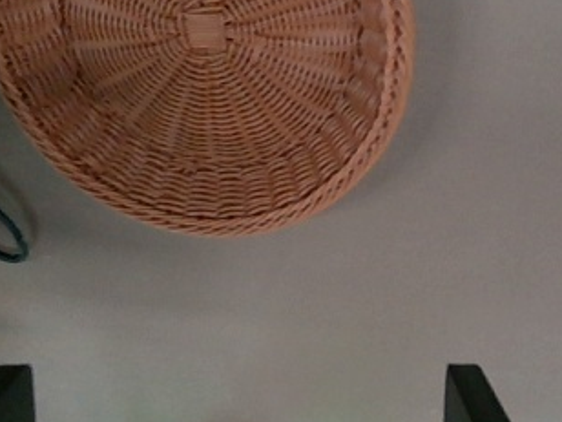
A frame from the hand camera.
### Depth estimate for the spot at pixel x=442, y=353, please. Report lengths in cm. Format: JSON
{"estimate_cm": 62.7}

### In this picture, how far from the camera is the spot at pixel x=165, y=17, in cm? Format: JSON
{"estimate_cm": 49.6}

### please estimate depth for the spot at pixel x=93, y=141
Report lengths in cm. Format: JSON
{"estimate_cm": 54.3}

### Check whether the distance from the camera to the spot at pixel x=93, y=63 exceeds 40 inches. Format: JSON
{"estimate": false}

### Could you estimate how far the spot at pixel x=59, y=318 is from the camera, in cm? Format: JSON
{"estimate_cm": 68.5}

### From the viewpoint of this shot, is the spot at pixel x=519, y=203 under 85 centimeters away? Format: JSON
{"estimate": true}

